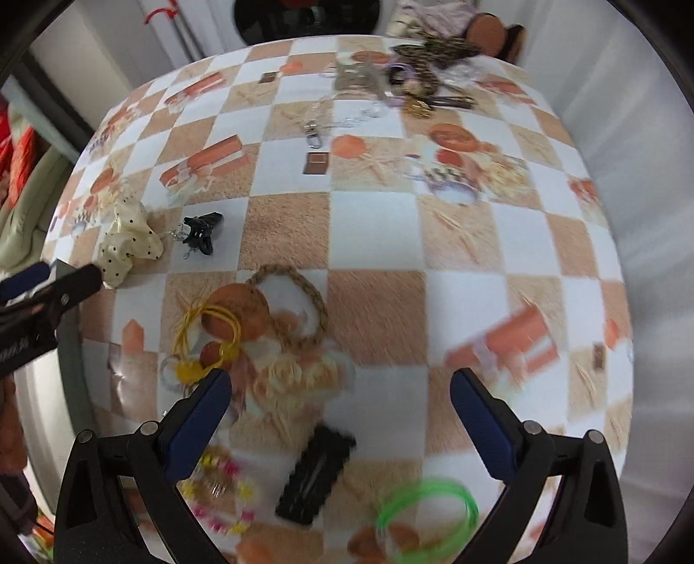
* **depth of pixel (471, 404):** 3.4in
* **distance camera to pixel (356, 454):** 6.0in
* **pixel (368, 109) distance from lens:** 8.6in
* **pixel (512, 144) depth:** 8.2in
